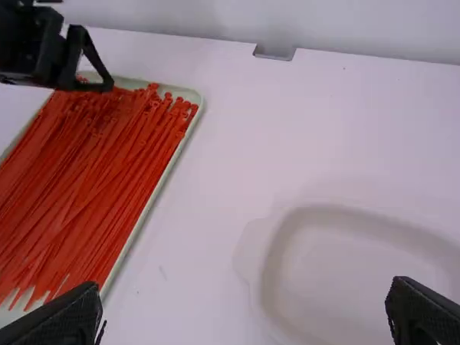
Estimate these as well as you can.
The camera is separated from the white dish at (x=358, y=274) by 30 cm.
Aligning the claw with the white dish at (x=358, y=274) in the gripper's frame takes 11 cm right and 14 cm down.
